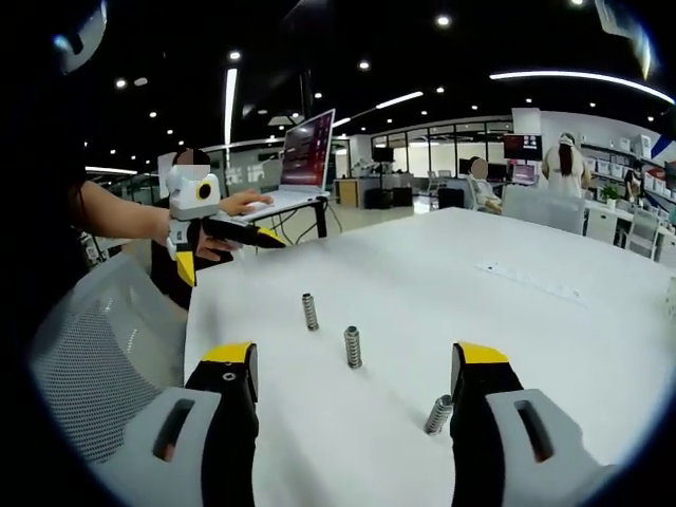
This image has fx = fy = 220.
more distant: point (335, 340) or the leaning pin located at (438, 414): point (335, 340)
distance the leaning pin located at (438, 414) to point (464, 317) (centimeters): 19.9
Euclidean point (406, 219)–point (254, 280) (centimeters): 66.4
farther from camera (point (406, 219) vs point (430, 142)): point (430, 142)
